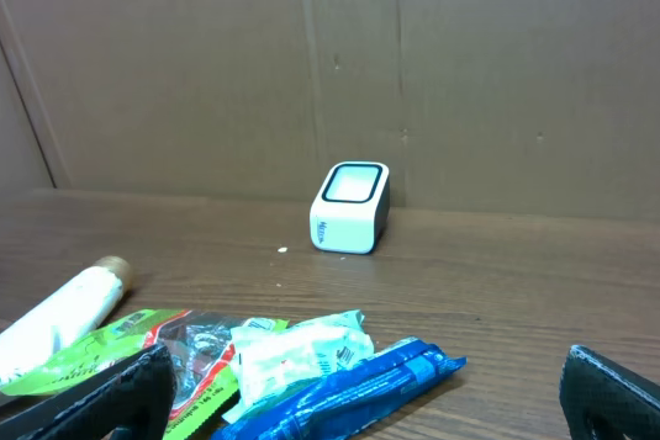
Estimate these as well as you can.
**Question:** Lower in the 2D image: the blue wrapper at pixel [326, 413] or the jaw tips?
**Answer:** The blue wrapper at pixel [326, 413] is lower in the 2D image.

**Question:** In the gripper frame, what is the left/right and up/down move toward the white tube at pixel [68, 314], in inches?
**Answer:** Move 11.6 in left and 6.9 in down.

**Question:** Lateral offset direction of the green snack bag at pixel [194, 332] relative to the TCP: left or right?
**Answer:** Should be left.

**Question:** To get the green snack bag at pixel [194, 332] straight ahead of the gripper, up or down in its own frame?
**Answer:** You'd move down.

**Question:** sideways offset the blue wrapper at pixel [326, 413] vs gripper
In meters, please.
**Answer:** 0.026 m left.

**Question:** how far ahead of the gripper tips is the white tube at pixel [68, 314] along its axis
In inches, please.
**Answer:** 9.5 in forward.

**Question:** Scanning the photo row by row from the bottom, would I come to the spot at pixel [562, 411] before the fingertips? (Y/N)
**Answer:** Y.

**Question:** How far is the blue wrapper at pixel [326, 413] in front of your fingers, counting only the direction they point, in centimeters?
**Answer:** 11.4 cm forward.

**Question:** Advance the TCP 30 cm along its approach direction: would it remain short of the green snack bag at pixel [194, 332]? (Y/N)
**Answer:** N

